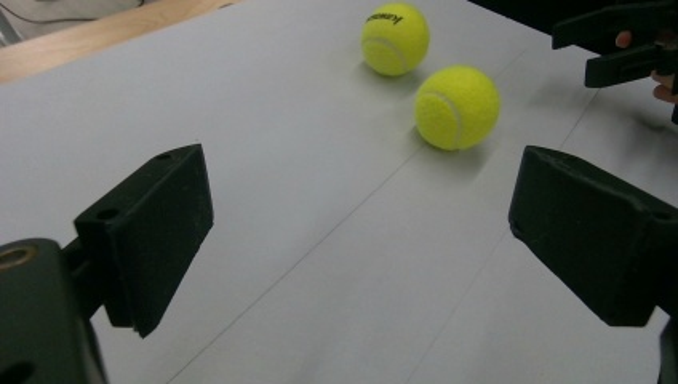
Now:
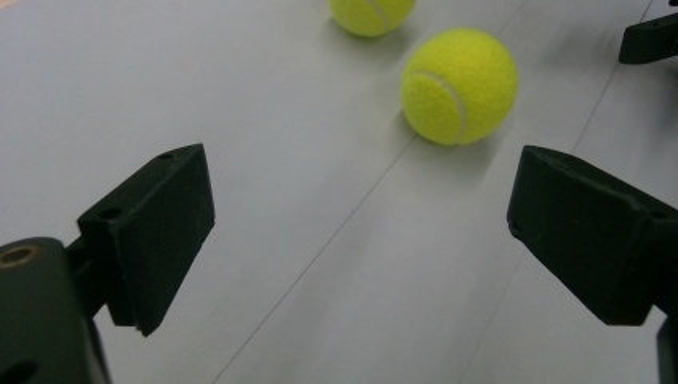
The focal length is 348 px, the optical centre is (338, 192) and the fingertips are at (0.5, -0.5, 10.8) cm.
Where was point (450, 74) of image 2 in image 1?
[449, 92]
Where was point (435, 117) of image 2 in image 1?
[439, 123]
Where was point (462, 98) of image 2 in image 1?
[458, 109]
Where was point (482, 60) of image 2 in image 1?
[472, 84]
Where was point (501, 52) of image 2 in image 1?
[486, 80]
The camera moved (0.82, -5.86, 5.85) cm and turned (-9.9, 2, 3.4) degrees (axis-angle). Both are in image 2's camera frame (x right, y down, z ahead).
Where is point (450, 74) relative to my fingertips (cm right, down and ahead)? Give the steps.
Same point in image 1: (449, 92)
Lens distortion: small
With the camera's turn undone = (449, 92) rotated by (9.9, -2, -3.4) degrees = (435, 18)
Parallax in y = 18 - 74 = -56 px
Pixels from centre = 18 - 192 = -174 px
Depth = (focal length × move down - pixels from centre × move ahead) / parallax = (348 × (-5.86) - (-174) × 5.85) / (-56) = (-2039.28 - (-1017.9)) / (-56) = -1021.38 / (-56) = 18.2 cm
Right of the camera = (x - centre x) × depth / focal length = (450 - 338) × 18.2 / 348 = 5.9 cm
Down from the camera = (y - centre y) × depth / focal length = (74 - 192) × 18.2 / 348 = -6.2 cm
From the fingertips = (right, down, depth) - fingertips = (5.9, -6.2, 18.2) - (0.5, -0.5, 10.8) = (5.4, -5.7, 7.4) cm
Between the fingers? no
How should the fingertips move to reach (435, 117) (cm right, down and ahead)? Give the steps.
Same point in image 1: (439, 123)
Lens distortion: small
With the camera's turn undone = (439, 123) rotated by (9.9, -2, -3.4) degrees = (425, 53)
Parallax in y = 53 - 117 = -64 px
Pixels from centre = 53 - 192 = -139 px
Depth = (focal length × move down - pixels from centre × move ahead) / parallax = (348 × (-5.86) - (-139) × 5.85) / (-64) = (-2039.28 - (-813.15)) / (-64) = -1226.13 / (-64) = 19.2 cm
Right of the camera = (x - centre x) × depth / focal length = (435 - 338) × 19.2 / 348 = 5.4 cm
Down from the camera = (y - centre y) × depth / focal length = (117 - 192) × 19.2 / 348 = -4.1 cm
From the fingertips = (right, down, depth) - fingertips = (5.4, -4.1, 19.2) - (0.5, -0.5, 10.8) = (4.9, -3.6, 8.4) cm
Between the fingers? no
